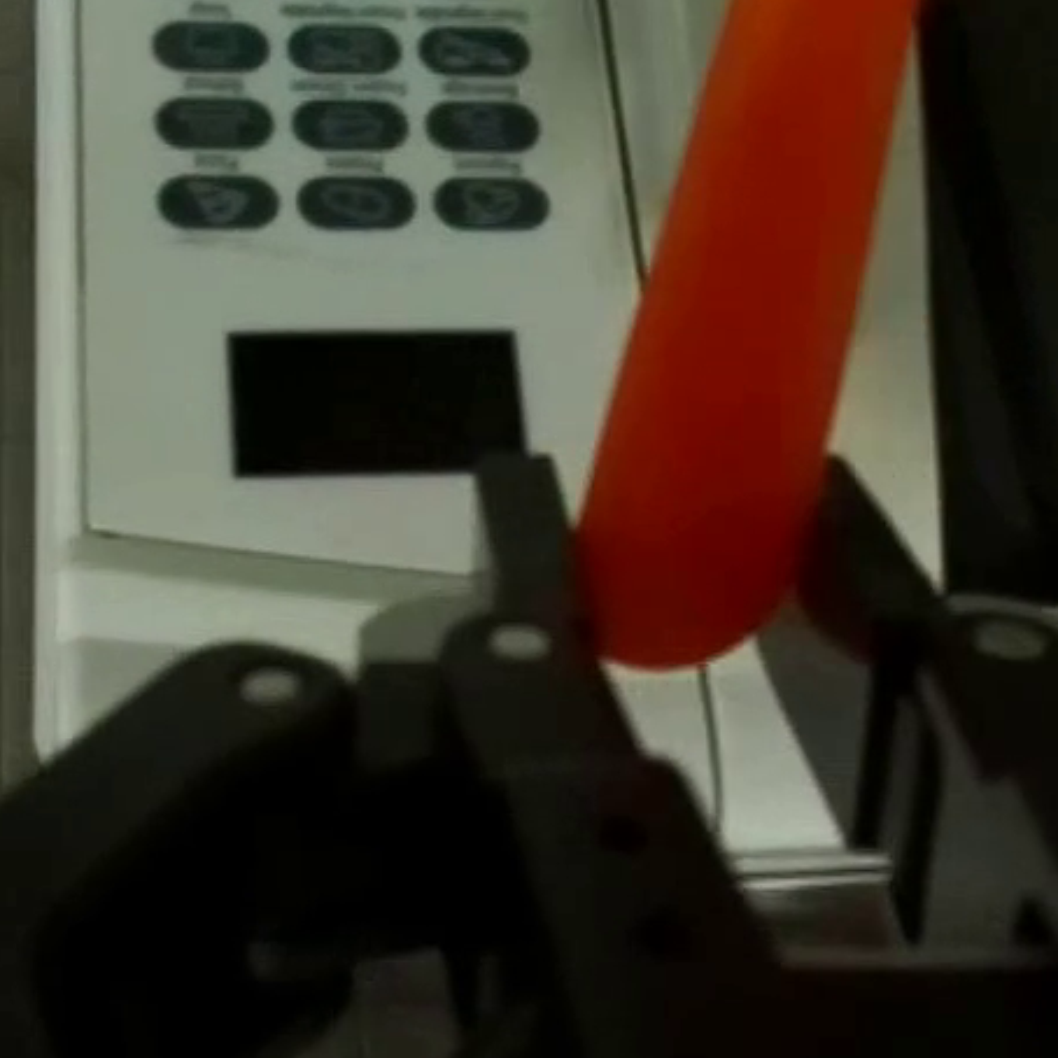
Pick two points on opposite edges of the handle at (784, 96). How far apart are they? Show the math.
Real size ≈ 1.7 cm
Edges: (706, 77), (893, 124)
Apparent size = √((893 - 706)² + (124 - 77)²) = 193 px
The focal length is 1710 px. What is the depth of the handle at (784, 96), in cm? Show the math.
Distance = focal length · real size / apparent size = 1710 · 1.7 / 193 = 15.1 cm
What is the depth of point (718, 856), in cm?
9.5
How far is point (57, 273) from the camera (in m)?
0.225
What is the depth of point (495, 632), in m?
0.129
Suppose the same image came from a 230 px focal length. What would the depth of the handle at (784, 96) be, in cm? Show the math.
Distance = focal length · real size / apparent size = 230 · 1.7 / 193 = 2.0 cm
